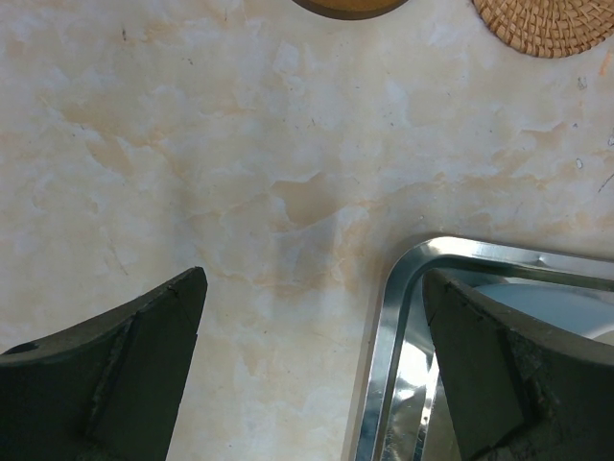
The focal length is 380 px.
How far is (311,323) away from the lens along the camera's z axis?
0.223 m

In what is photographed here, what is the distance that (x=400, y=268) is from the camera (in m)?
0.215

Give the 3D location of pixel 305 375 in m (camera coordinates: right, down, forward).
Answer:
(-0.004, 0.087, 0.226)

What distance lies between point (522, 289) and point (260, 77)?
181 mm

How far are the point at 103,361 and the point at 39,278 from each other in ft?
0.570

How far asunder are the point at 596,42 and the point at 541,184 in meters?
0.085

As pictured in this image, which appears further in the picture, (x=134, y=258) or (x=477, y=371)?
(x=134, y=258)

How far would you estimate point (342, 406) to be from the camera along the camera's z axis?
230mm

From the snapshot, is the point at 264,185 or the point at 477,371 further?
the point at 264,185

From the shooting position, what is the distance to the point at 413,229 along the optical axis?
0.728 ft

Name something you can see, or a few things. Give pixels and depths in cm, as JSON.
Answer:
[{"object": "tray", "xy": [384, 318], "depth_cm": 21.8}]

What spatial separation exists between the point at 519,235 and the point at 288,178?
0.472ft

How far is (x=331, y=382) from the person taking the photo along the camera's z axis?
0.747 feet

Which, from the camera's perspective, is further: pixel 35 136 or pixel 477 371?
pixel 35 136

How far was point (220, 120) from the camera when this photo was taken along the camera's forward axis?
0.209m

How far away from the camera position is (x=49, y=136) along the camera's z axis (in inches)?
8.06

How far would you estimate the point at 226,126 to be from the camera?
0.210 meters

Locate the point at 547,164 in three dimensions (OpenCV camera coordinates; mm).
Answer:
(141, -40, 223)
